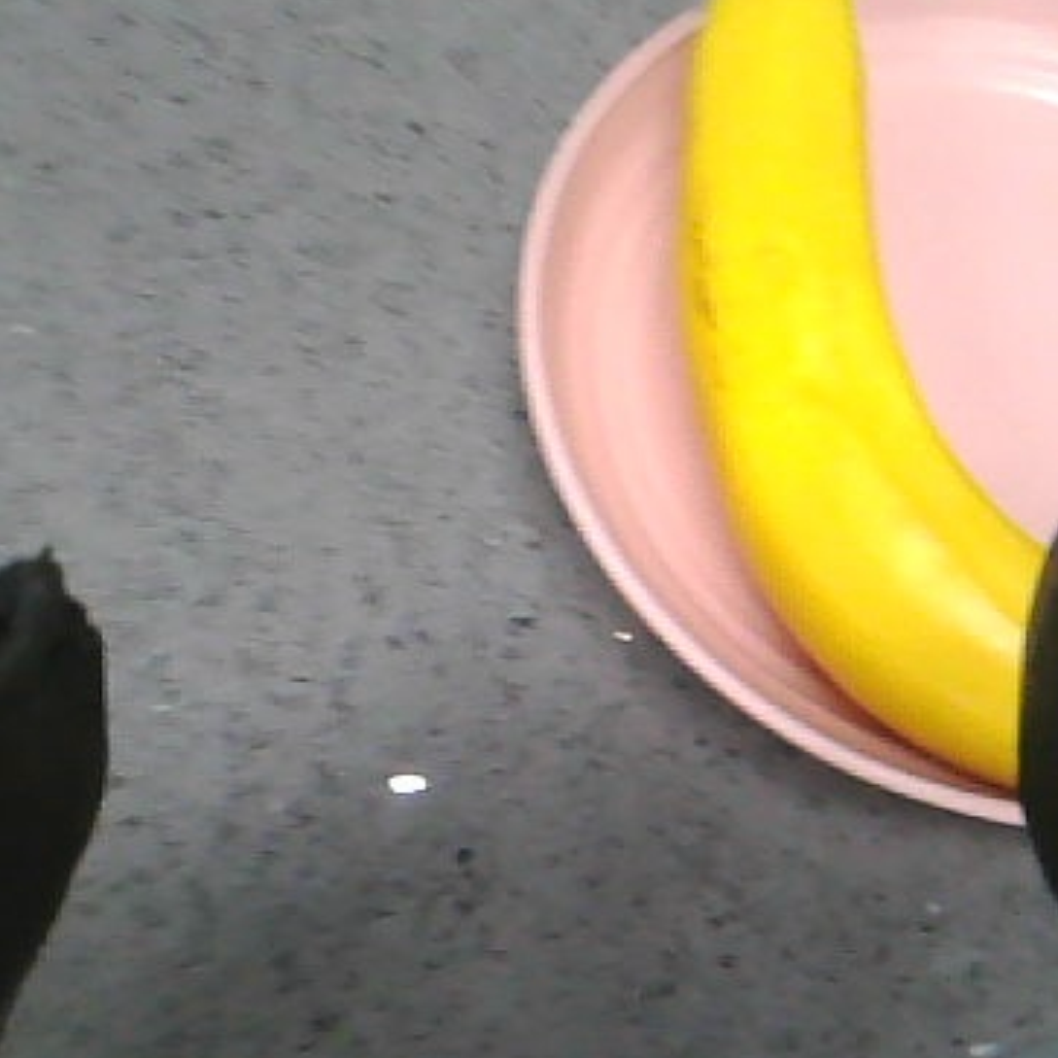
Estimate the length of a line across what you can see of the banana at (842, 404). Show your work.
True size ≈ 16.0 cm
Endpoints: (707, 10), (968, 771)
Apparent size = √((968 − 707)² + (771 − 10)²) = 805 px
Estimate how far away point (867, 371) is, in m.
0.248
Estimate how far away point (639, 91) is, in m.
0.302
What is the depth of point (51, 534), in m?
0.270
